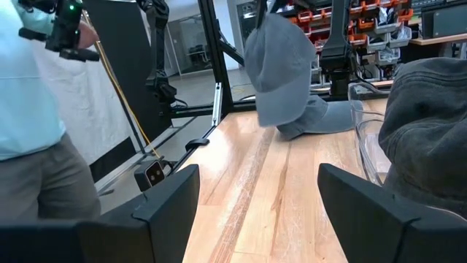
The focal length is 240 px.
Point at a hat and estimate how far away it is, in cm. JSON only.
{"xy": [279, 48], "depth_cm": 45.0}
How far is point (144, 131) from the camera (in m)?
3.06
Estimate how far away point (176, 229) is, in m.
0.08
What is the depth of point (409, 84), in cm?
23.1
